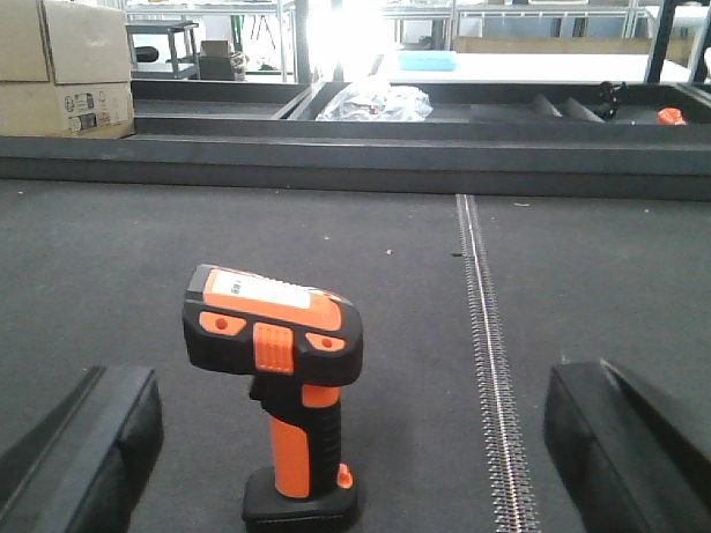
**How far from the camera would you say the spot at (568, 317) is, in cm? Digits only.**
60.3

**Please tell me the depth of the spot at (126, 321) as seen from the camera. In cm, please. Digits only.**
60.5

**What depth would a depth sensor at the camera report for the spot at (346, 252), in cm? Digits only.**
73.4

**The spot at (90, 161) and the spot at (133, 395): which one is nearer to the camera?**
spot at (133, 395)

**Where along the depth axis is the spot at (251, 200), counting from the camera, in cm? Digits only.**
89.1

